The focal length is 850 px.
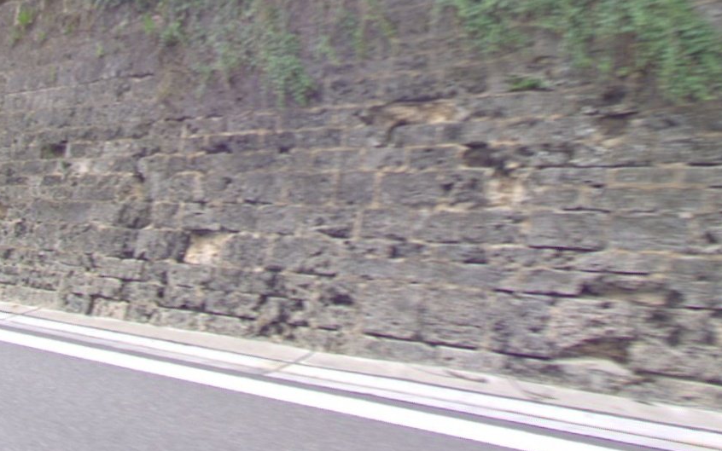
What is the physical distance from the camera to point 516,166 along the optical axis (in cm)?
639

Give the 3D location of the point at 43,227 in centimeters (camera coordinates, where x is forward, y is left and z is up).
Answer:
(958, 368, -3)

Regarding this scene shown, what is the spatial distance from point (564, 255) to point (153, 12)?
519 centimetres

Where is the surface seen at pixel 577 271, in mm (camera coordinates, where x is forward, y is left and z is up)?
(5871, -1429, -292)

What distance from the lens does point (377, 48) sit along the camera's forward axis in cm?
723

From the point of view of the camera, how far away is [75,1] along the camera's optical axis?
1016cm

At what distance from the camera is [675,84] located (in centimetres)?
577

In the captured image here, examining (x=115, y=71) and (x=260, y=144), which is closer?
(x=260, y=144)

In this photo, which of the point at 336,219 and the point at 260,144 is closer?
the point at 336,219

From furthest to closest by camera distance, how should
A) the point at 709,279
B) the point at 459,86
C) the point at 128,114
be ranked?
the point at 128,114, the point at 459,86, the point at 709,279

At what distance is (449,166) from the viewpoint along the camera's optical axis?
21.6ft

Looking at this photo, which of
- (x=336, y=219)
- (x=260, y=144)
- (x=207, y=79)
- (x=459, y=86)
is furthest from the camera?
(x=207, y=79)

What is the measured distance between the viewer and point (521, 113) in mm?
6335

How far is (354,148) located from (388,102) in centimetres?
47

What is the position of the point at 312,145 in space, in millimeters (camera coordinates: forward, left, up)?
(7441, 433, 685)

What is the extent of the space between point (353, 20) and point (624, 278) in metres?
3.21

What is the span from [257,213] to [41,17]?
4950 mm

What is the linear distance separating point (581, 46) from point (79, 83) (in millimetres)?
6137

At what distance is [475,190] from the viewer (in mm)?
6428

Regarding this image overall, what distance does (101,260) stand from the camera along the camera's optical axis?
8771mm

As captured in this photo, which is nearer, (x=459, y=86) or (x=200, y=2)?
(x=459, y=86)

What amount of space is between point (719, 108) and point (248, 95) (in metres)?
4.18

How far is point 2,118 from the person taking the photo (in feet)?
35.1
